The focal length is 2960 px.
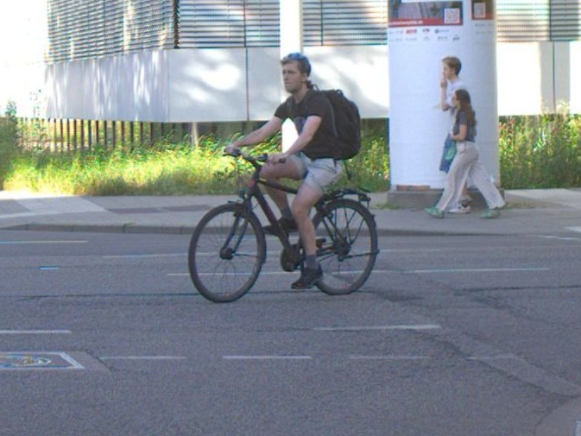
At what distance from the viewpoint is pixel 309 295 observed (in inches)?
856

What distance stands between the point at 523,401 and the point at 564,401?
7.9 inches

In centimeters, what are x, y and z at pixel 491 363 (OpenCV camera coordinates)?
(114, 82, 1706)

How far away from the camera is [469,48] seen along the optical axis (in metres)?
36.3

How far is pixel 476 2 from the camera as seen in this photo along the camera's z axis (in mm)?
36285

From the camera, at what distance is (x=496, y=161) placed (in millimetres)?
34817

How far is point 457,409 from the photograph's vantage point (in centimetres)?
1473

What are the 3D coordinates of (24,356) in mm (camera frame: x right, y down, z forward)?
(-1530, 793, 17009)

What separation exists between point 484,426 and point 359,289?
8446mm

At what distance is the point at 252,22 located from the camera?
47150mm

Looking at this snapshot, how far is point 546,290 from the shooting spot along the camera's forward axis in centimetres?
2231

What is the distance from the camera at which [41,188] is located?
43.2 metres

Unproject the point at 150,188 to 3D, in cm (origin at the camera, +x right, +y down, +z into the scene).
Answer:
(-193, -40, 4093)

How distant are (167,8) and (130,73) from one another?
4797mm

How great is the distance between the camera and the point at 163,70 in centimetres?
5053
